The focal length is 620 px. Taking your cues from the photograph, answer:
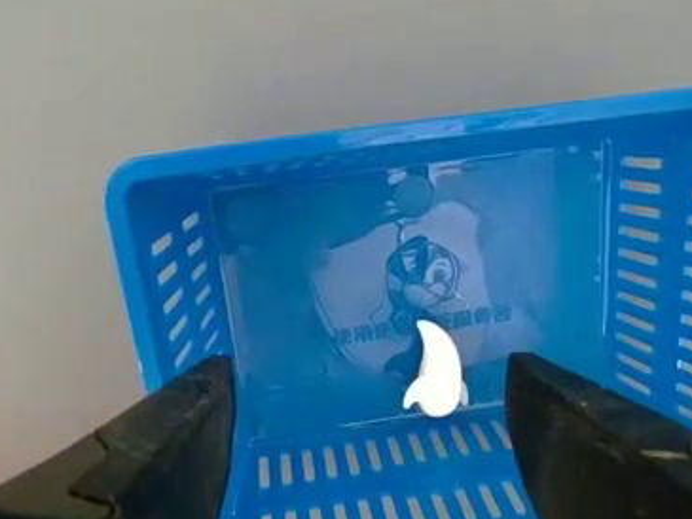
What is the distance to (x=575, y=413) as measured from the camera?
84 mm

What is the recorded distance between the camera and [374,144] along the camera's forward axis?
0.411 ft

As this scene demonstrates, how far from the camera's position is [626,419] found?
0.08 meters

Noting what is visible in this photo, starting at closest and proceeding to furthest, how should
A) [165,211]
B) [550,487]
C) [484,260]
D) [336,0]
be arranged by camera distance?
1. [550,487]
2. [165,211]
3. [336,0]
4. [484,260]

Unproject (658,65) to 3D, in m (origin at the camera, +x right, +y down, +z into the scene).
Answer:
(0.092, -0.057, 0.191)

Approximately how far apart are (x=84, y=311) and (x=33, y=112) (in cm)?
5.9

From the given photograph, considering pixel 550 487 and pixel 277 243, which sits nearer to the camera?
pixel 550 487

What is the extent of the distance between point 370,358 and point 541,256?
6.3 centimetres

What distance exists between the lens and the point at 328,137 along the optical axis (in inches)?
4.87

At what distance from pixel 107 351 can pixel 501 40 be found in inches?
5.87

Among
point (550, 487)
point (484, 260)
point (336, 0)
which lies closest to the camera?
point (550, 487)

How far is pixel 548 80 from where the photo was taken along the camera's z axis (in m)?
0.19

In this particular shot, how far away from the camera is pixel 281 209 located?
0.18 m

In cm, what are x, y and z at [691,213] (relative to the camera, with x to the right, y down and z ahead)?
(9.2, -1.2, 17.0)

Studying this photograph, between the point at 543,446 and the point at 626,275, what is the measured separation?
121 millimetres

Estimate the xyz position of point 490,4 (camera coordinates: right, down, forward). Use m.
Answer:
(0.040, -0.071, 0.179)

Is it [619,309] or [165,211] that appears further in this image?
[619,309]

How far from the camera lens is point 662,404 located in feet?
0.62

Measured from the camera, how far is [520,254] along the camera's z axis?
7.78 inches

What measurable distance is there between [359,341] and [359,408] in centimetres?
2.3

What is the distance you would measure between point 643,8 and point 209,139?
131mm

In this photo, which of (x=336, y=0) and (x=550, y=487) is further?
(x=336, y=0)

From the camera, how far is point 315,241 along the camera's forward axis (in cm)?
18.7
